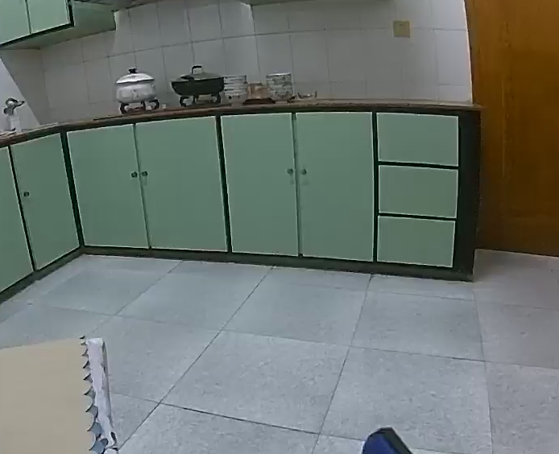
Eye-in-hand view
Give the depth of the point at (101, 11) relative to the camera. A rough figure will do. 105 inches
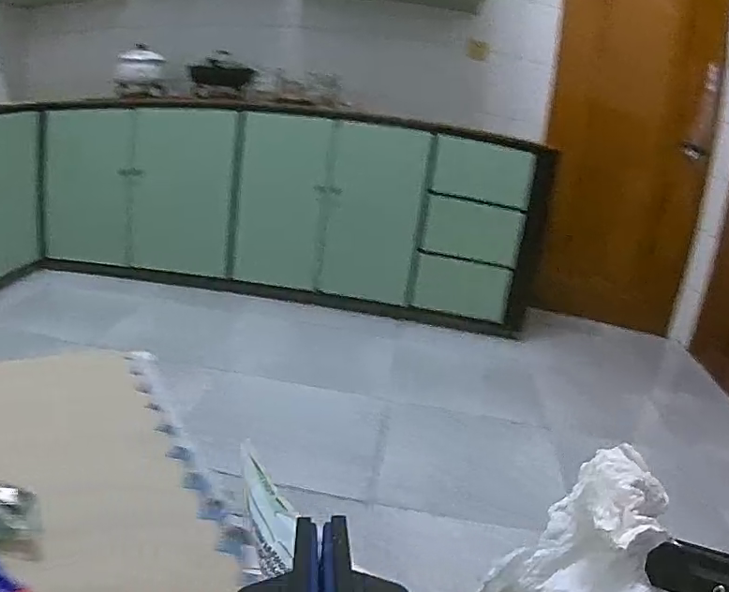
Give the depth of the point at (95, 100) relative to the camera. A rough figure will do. 85 inches
